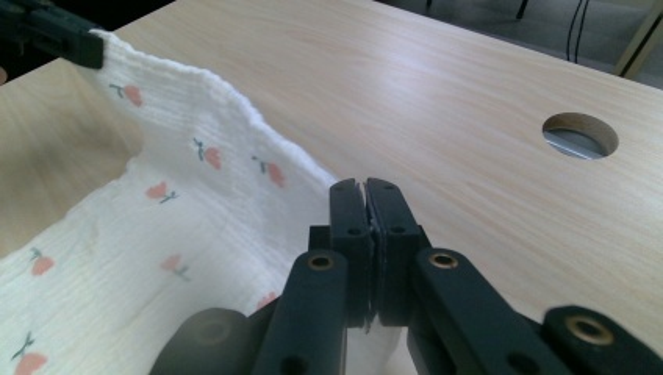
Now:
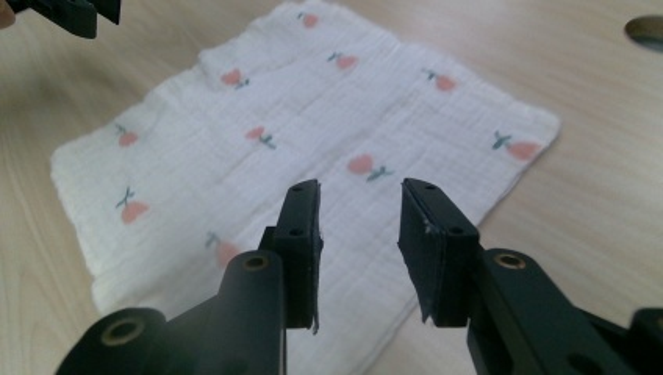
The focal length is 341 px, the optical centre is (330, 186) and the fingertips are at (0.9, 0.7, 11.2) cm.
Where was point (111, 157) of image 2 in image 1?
[21, 289]
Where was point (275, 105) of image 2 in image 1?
[197, 228]
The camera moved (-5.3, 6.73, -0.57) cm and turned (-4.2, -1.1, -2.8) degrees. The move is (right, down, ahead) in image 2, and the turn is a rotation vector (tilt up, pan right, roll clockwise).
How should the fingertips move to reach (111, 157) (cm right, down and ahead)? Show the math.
Match in image 1: (21, 289)
Lens distortion: small
With the camera's turn undone = (21, 289) rotated by (4.2, 1.1, 2.8) degrees = (34, 246)
Parallax in y = 246 − 157 = 89 px
Pixels from centre = 246 − 186 = 60 px
Depth = (focal length × move down − pixels from centre × move ahead) ÷ parallax = (341 × 6.73 − 60 × (-0.57)) ÷ 89 = (2294.93 − (-34.2)) ÷ 89 = 2329.13 ÷ 89 = 26.2 cm
Right of the camera ≈ -17.0 cm
Down from the camera ≈ -2.3 cm
Offset = (right, down, depth) − fingertips = (-17.0, -2.3, 26.2) − (0.9, 0.7, 11.2) = (-17.9, -3.0, 15.0) cm
Is that point where the fingertips would close? no
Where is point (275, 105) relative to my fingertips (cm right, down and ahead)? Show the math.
Match in image 1: (197, 228)
Lens distortion: small
With the camera's turn undone = (197, 228) rotated by (4.2, 1.1, 2.8) degrees = (204, 196)
Parallax in y = 196 − 105 = 91 px
Pixels from centre = 196 − 186 = 10 px
Depth = (focal length × move down − pixels from centre × move ahead) ÷ parallax = (341 × 6.73 − 10 × (-0.57)) ÷ 91 = (2294.93 − (-5.7)) ÷ 91 = 2300.63 ÷ 91 = 25.3 cm
Right of the camera = (x − centre x) × depth ÷ focal length = (275 − 330) × 25.3 ÷ 341 = -4.1 cm
Down from the camera = (y − centre y) × depth ÷ focal length = (105 − 186) × 25.3 ÷ 341 = -6.0 cm
Offset = (right, down, depth) − fingertips = (-4.1, -6.0, 25.3) − (0.9, 0.7, 11.2) = (-5.0, -6.7, 14.1) cm
Is that point where the fingertips would close? no
